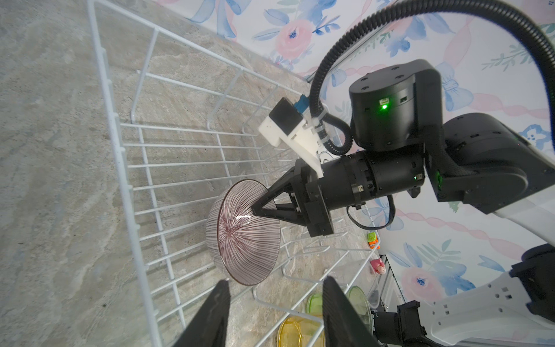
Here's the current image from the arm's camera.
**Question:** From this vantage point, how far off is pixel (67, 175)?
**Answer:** 19.5 centimetres.

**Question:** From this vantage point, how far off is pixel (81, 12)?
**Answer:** 25.7 centimetres.

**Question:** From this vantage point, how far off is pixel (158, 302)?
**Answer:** 21.4 centimetres.

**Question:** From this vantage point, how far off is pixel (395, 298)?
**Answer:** 68.0 centimetres.

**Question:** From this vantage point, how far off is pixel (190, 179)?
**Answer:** 28.8 centimetres.

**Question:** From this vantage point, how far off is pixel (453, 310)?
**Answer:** 35.8 centimetres.

